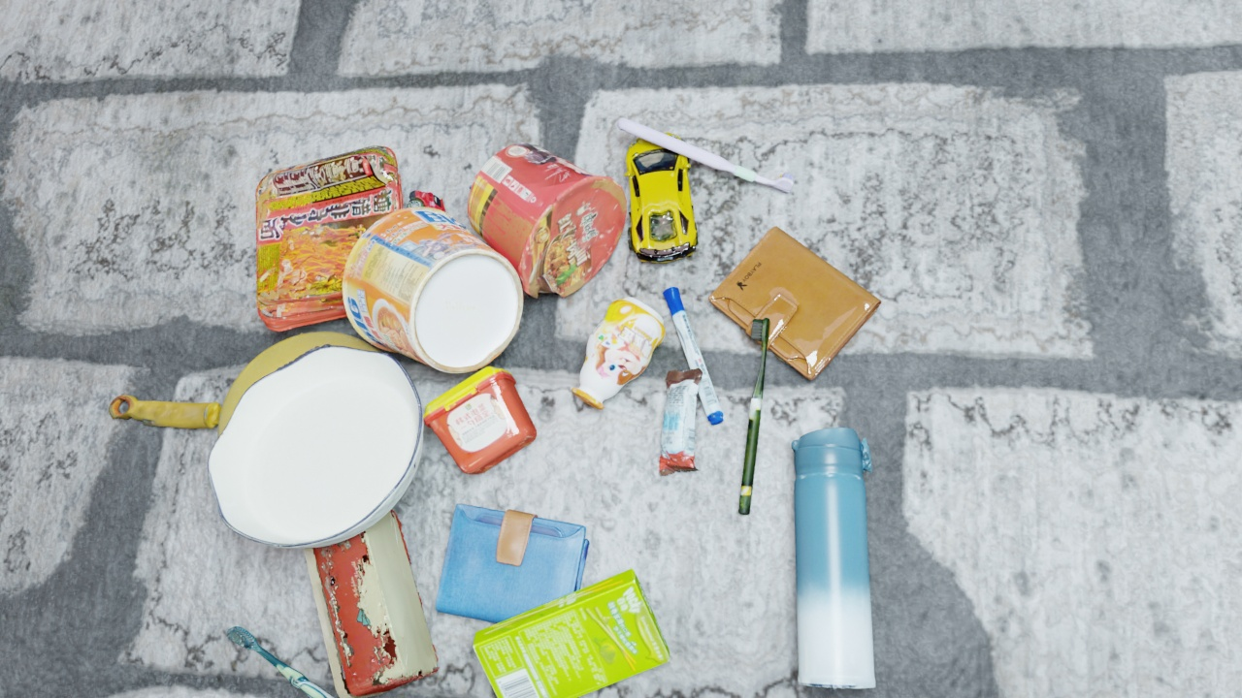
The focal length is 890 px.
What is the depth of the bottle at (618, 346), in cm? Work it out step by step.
Endpoints: (647, 305), (584, 403)
True size ≈ 11.4 cm
Size in pixels = √((647 - 584)² + (403 - 305)²) = 117 px
Distance = focal length · true size / size in pixels = 890 · 11.4 / 117 = 86.7 cm
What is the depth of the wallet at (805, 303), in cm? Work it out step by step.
Endpoints: (741, 260), (848, 342)
True size ≈ 13.0 cm
Size in pixels = √((848 - 741)² + (342 - 260)²) = 135 px
Distance = focal length · true size / size in pixels = 890 · 13.0 / 135 = 85.7 cm
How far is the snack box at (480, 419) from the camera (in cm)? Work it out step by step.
Endpoints: (432, 431), (514, 378)
True size ≈ 9.4 cm
Size in pixels = √((514 - 432)² + (431 - 378)²) = 98 px
Distance = focal length · true size / size in pixels = 890 · 9.4 / 98 = 85.4 cm
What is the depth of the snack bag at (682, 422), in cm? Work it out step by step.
Endpoints: (682, 371), (676, 471)
True size ≈ 9.6 cm
Size in pixels = √((682 - 676)² + (471 - 371)²) = 100 px
Distance = focal length · true size / size in pixels = 890 · 9.6 / 100 = 85.4 cm
